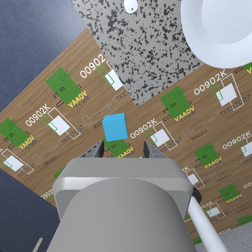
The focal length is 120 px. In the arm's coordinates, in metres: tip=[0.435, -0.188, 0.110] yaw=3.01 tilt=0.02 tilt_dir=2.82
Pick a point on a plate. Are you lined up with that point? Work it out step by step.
Plate: pixel (219, 31)
Spot straight below the gripper: (123, 123)
Error right in the picture: about 0.205 m
Error up in the picture: about 0.199 m
Picture right, in the arm's axes = (cos(yaw), sin(yaw)) = (cos(3.01), sin(3.01)) = (-0.991, 0.131)
Picture up, in the arm's axes = (-sin(yaw), cos(yaw)) = (-0.131, -0.991)
Move = error right * picture right + error up * picture up = 0.205 * (-0.991, 0.131) + 0.199 * (-0.131, -0.991) = (-0.229, -0.170) m
New position = tip + move = (0.435, -0.188) + (-0.229, -0.170) = (0.206, -0.358) m
Distance to move = sqrt((-0.229)^2 + (-0.170)^2) = 0.285 m
Lined up (within 0.02 m)? 0.285 >= 0.02, so no
